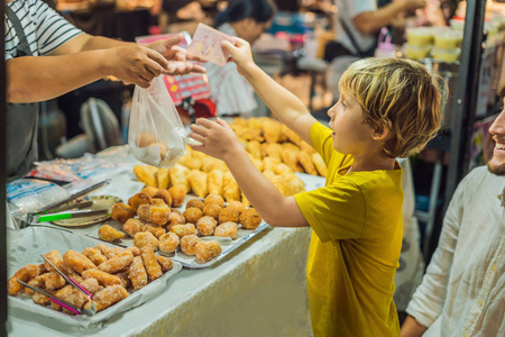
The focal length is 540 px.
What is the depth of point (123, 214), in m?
1.888
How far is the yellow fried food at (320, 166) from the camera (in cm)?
253.0
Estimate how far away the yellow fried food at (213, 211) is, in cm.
193.5
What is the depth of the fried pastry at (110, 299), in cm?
137.8
